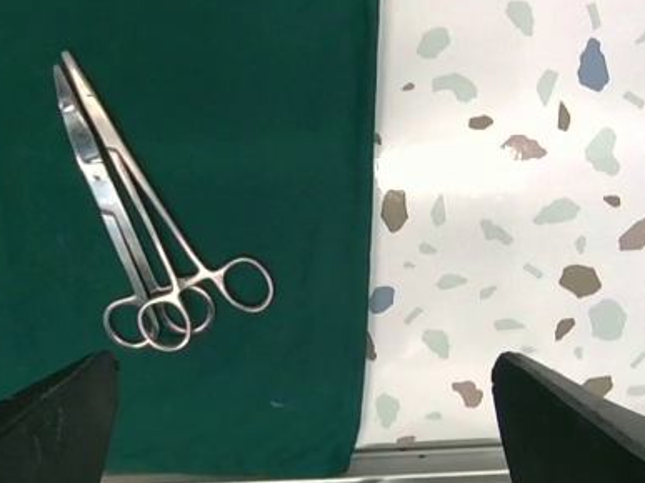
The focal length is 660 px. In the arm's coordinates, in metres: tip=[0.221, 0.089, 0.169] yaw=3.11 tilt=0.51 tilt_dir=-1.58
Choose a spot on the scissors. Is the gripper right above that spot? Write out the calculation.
Scissors: pixel (102, 154)
Where the gripper would land: (313, 201)
Offset right in the image ≈ -0.092 m
Offset up in the image ≈ 0.022 m
Image right, in the arm's axes = (cos(yaw), sin(yaw)) = (cos(3.11), sin(3.11)) = (-1.000, 0.032)
Image up, in the arm's axes = (-sin(yaw), cos(yaw)) = (-0.032, -1.000)
Move = offset right · image right + offset up · image up = -0.092 · (-1.000, 0.032) + 0.022 · (-0.032, -1.000) = (0.091, -0.025) m
New position = tip + move = (0.221, 0.089) + (0.091, -0.025) = (0.312, 0.064) m
Length of the move = √(0.091² + (-0.025)²) = 0.094 m
Lined up (within 0.02 m)? 0.094 ≥ 0.02, so no
